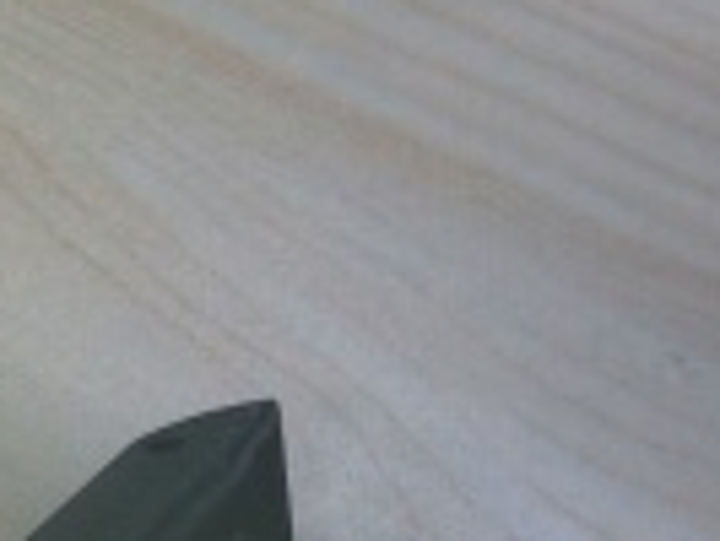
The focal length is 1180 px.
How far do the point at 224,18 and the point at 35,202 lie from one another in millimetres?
32

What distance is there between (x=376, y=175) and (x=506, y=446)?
3.7cm

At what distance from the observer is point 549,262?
0.122m

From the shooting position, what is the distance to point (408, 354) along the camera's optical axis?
0.391 feet

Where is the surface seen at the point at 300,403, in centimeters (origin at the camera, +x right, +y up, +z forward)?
(-0.5, -1.3, 11.9)

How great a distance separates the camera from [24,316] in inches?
5.16

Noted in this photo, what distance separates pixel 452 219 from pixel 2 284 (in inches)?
1.86

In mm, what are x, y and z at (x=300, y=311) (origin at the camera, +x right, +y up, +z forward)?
(-6, -4, 125)

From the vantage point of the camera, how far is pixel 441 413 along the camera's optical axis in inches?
4.51

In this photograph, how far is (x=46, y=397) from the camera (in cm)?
12.5

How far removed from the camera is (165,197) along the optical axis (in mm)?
137

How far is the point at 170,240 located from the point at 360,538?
4.1 cm

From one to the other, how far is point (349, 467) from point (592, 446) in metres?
0.023

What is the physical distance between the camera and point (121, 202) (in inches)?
5.42

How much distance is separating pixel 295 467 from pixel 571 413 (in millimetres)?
27

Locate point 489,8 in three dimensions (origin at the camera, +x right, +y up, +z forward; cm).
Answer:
(1.6, 3.1, 14.5)

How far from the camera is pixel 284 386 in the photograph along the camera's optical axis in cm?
12.0

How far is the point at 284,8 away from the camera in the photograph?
15.1 cm
